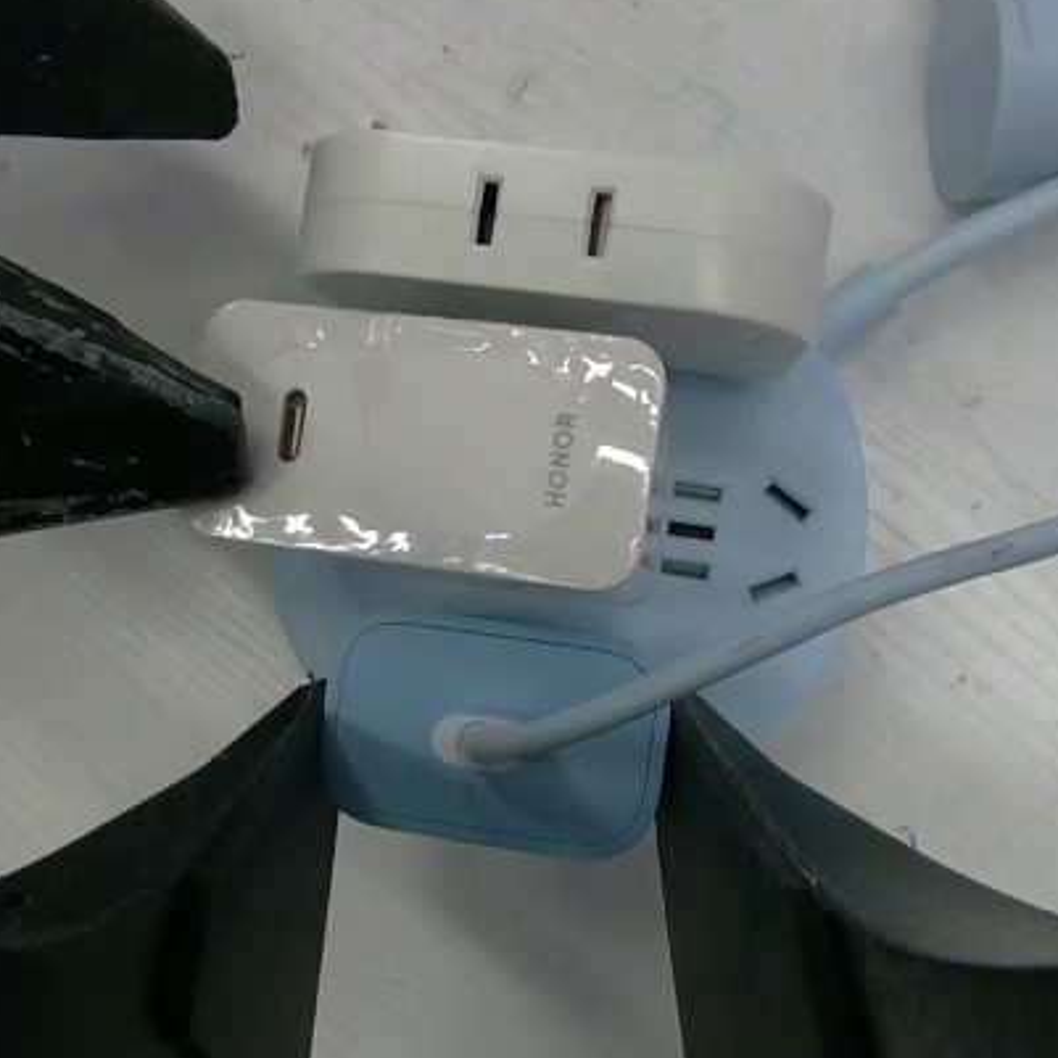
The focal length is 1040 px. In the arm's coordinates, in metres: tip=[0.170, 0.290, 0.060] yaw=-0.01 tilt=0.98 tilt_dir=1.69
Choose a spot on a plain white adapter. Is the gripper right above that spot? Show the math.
Plain white adapter: pixel (692, 257)
Going straight down, the gripper lands at: (497, 713)
Offset right in the image ≈ 0.030 m
Offset up in the image ≈ 0.049 m
Image right, in the arm's axes = (cos(yaw), sin(yaw)) = (cos(-0.01), sin(-0.01)) = (1.000, -0.010)
Image up, in the arm's axes = (-sin(yaw), cos(yaw)) = (0.010, 1.000)
Move = offset right × image right + offset up × image up = 0.030 × (1.000, -0.010) + 0.049 × (0.010, 1.000) = (0.030, 0.049) m
Target = tip + move = (0.170, 0.290) + (0.030, 0.049) = (0.200, 0.339) m
Distance to move = √(0.030² + 0.049²) = 0.057 m
Lined up (within 0.02 m)? 0.057 ≥ 0.02, so no
